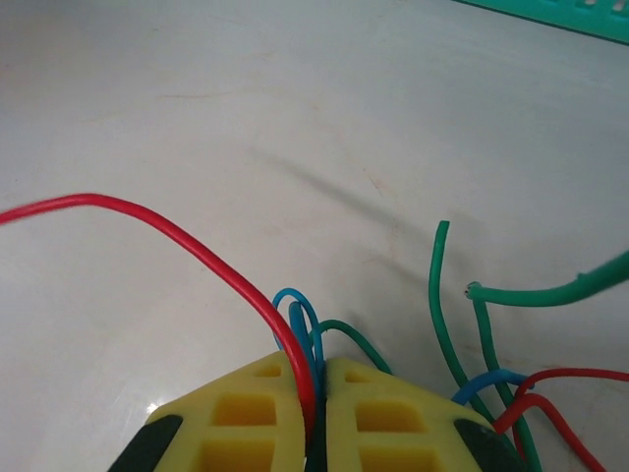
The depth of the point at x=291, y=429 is 6.0 centimetres.
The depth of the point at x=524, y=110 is 13.6 centimetres.
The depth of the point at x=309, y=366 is 7.1 centimetres.
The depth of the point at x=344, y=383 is 7.5 centimetres.
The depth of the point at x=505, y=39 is 14.6 centimetres.
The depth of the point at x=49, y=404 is 15.1 centimetres.
